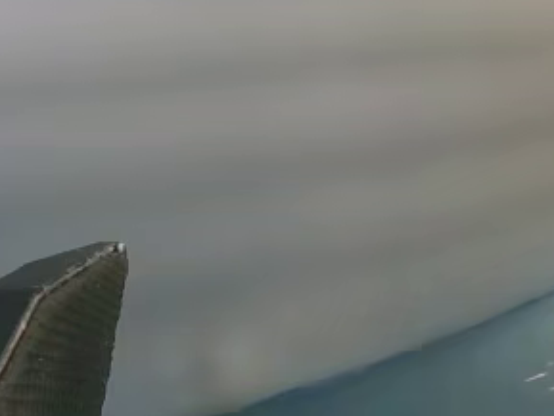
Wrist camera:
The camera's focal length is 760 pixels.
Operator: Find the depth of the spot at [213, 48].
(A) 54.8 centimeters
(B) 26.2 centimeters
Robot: A
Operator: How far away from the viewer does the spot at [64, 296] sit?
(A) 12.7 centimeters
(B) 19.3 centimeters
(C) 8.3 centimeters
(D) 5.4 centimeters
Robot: C
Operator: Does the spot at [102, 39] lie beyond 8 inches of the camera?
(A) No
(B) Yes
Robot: B
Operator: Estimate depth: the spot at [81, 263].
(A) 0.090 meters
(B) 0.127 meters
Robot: A
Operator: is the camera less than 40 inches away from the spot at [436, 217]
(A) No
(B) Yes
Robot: B
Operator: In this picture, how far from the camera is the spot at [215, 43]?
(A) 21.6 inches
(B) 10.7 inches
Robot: A
